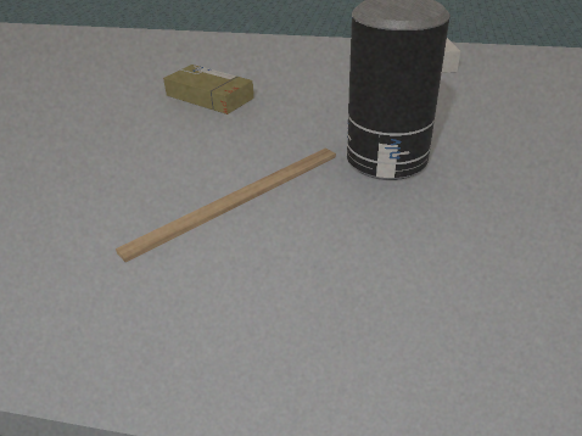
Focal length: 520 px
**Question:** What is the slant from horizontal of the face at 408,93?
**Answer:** about 90°

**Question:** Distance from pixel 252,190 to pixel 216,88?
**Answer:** about 15.7cm

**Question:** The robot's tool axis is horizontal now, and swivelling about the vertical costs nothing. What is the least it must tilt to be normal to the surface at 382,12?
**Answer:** about 89°

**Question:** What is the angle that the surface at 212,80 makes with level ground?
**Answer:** about 0°

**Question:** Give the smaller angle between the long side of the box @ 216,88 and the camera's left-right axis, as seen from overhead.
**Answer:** about 34°

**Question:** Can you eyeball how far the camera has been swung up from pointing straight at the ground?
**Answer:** about 52°

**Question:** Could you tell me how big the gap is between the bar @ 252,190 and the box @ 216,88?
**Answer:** about 11.4cm

